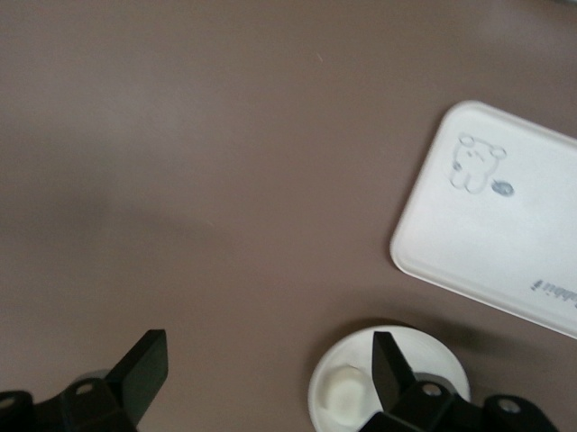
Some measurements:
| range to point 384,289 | 43.6 centimetres. |
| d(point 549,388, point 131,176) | 59.2 centimetres. |
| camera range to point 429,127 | 41.2 centimetres. |
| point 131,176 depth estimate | 43.7 centimetres. |
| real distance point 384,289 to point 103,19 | 47.6 centimetres. |
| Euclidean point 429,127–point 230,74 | 24.6 centimetres. |
